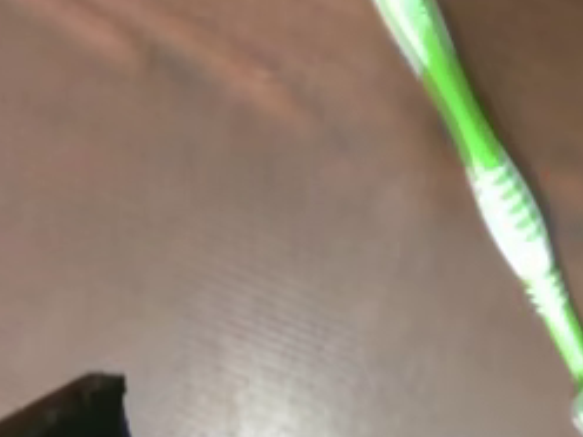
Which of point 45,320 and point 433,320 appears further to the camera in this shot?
point 45,320

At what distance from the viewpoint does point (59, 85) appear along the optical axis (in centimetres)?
26.2

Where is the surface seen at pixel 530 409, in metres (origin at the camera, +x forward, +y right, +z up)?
(0.233, 0.073, -0.060)

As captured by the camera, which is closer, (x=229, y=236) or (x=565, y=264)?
(x=565, y=264)

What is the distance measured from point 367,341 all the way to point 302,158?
0.199 feet

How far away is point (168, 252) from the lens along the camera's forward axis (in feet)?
0.84

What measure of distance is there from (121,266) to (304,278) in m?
0.06

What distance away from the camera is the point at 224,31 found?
25.0 centimetres

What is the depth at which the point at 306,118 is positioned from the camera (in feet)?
0.80

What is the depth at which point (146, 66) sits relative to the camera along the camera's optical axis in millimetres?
256

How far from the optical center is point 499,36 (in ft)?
0.76

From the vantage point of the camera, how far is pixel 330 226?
24.5 centimetres

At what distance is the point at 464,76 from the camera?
23.3cm

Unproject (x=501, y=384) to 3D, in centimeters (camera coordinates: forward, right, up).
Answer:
(23.4, 6.5, -5.2)

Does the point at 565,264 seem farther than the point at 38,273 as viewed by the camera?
No

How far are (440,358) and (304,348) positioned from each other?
0.04 m

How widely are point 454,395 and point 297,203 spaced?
0.08 metres

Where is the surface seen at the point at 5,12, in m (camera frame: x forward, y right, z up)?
(0.265, -0.089, 0.066)

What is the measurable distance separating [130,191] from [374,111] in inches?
3.16

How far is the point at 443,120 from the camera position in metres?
0.24

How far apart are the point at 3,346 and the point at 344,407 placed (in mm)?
107
